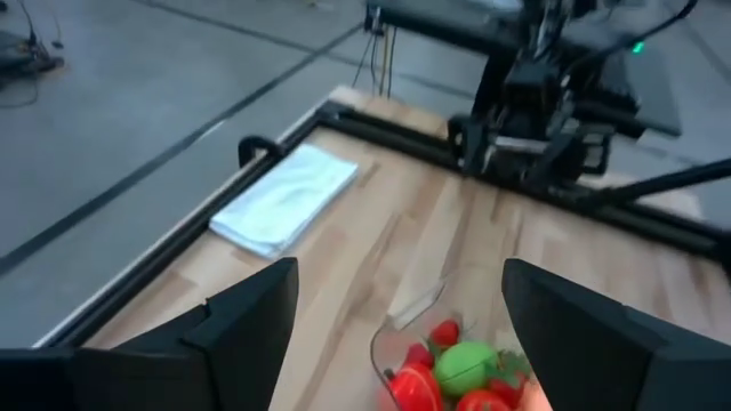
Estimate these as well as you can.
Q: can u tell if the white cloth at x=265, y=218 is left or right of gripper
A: Left
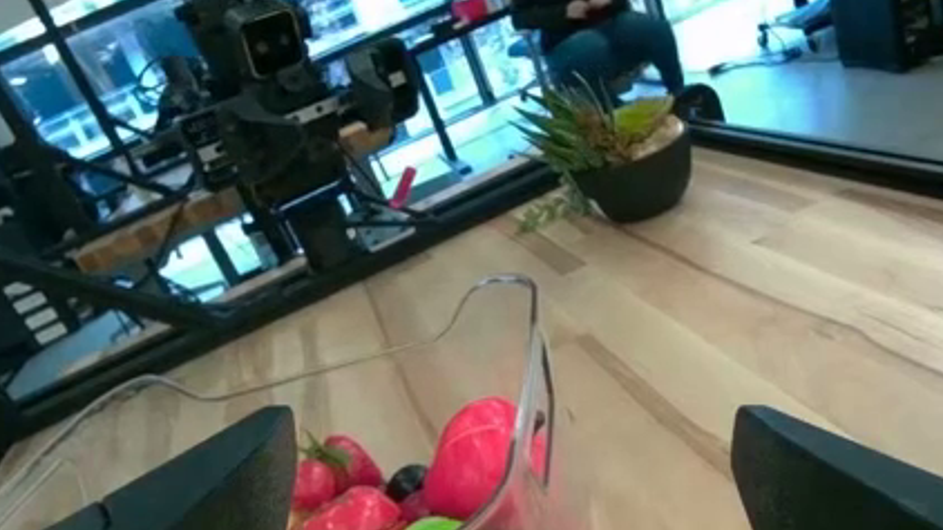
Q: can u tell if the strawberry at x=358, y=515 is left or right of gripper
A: Left
